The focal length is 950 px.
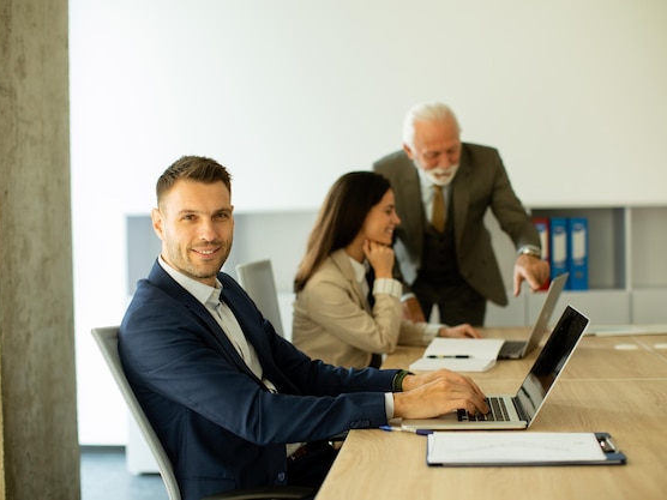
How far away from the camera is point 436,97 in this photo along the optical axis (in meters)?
5.03

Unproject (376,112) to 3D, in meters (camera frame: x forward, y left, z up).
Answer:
(5.07, -0.23, 0.74)

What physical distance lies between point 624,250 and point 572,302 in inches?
15.7

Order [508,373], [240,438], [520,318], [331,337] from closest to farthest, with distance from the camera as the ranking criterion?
[240,438]
[508,373]
[331,337]
[520,318]

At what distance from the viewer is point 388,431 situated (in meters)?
1.90

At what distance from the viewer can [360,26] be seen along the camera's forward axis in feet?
16.6

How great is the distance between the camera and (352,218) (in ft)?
10.8

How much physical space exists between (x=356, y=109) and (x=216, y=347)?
3233 mm

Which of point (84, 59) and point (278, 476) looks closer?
point (278, 476)

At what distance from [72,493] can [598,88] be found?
3.40 metres

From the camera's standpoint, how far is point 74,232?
5228 millimetres

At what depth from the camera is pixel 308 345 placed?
320 centimetres

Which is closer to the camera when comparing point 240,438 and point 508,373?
point 240,438

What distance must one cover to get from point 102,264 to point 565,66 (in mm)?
2711

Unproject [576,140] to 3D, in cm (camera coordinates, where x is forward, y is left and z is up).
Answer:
(497, -128, 57)

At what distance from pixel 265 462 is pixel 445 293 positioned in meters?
2.22

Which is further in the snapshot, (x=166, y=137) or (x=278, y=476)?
(x=166, y=137)

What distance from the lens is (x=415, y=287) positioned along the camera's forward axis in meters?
4.10

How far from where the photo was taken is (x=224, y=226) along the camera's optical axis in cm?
223

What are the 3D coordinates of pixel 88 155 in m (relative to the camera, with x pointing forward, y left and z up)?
(5.13, 1.32, 0.51)

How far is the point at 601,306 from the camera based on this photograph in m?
4.75

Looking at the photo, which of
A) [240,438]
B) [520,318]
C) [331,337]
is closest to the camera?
[240,438]

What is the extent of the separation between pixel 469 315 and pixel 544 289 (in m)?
0.82
